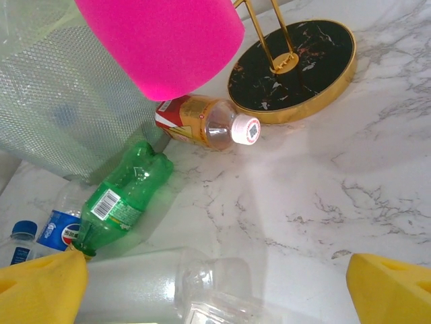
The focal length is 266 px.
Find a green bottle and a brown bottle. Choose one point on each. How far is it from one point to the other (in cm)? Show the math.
Green bottle: at (121, 196), depth ≈ 29.4 cm
Brown bottle: at (202, 121), depth ≈ 28.5 cm
Difference in the image plane ≈ 12.1 cm
Depth difference = 29.4 − 28.5 = 0.9 cm
Distance = √(difference in the image plane² + depth difference²) = √(12.1² + 0.9²) = 12.1 cm
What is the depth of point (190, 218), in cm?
29.4
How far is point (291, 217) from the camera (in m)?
0.239
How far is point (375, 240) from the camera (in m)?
0.198
